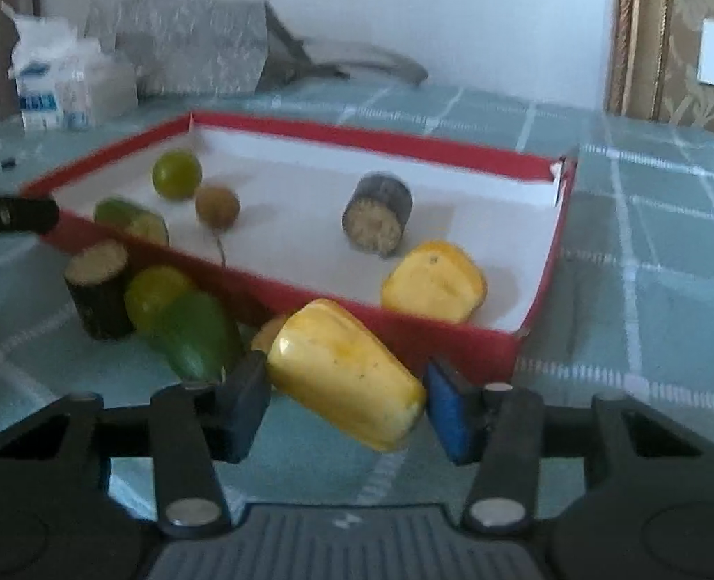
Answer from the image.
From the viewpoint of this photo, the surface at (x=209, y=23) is 553 mm away.
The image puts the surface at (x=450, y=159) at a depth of 351 mm.
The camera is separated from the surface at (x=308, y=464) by 176 mm.
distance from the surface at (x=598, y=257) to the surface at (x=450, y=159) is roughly 125 mm
